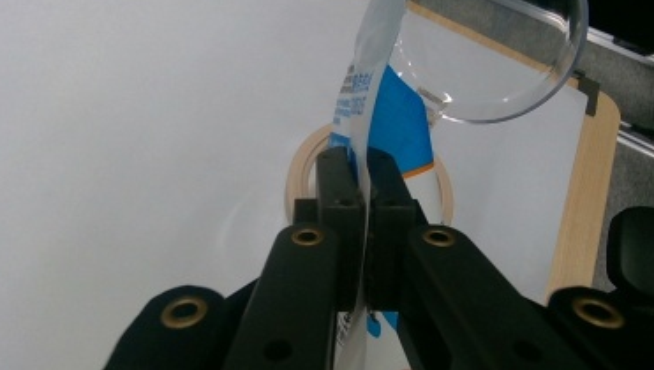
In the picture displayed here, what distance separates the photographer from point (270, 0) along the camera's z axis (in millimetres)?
348

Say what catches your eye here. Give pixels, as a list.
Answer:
- wooden ring (300,164)

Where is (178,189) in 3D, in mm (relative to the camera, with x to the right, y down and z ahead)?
(-102, 3, 264)

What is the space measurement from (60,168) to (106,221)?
52 mm

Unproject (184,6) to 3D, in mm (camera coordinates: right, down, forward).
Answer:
(-124, -155, 332)

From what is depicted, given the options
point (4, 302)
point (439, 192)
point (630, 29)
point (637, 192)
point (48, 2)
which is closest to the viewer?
point (439, 192)

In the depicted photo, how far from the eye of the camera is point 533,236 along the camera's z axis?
288 millimetres

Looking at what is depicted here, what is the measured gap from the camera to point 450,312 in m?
0.060

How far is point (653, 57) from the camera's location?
1225 millimetres

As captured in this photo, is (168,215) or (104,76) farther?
(104,76)

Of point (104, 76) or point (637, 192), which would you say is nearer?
point (104, 76)

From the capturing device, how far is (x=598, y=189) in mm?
330

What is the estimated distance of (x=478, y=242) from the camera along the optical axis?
0.279 meters

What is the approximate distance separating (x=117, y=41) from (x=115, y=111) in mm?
68

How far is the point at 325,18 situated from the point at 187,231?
0.225m

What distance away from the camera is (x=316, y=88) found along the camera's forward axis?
315 millimetres

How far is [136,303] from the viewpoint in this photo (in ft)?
0.756

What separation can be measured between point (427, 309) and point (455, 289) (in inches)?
0.40
